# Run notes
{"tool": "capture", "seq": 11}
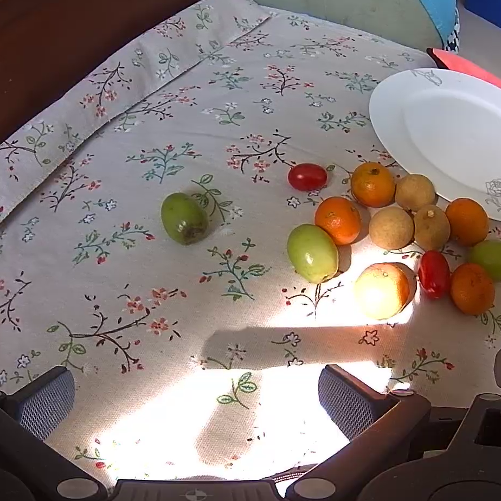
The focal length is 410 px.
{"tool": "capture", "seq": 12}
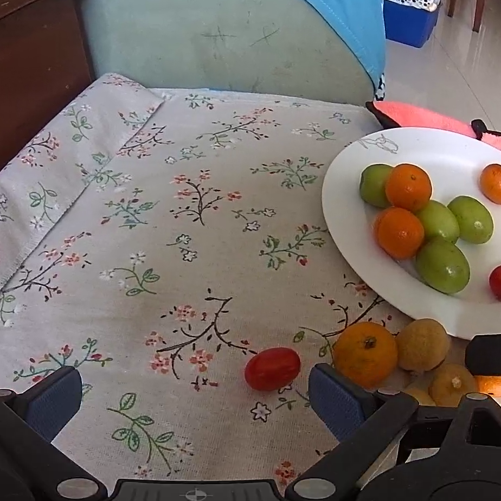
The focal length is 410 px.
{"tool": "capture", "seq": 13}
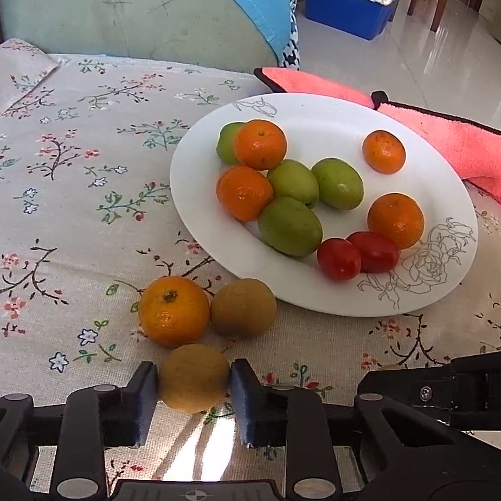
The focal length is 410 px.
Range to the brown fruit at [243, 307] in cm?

17.5 centimeters

